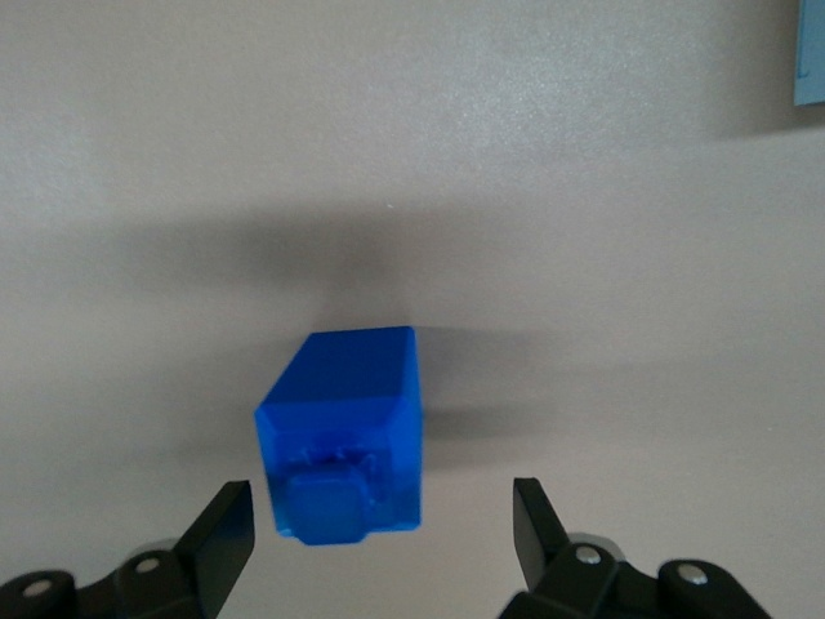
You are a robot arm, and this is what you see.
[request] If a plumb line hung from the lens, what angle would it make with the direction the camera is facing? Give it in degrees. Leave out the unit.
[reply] 16
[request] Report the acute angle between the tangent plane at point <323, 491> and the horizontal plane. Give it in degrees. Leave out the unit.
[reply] 2
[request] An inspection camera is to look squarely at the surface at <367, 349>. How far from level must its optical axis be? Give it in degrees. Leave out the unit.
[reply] 2
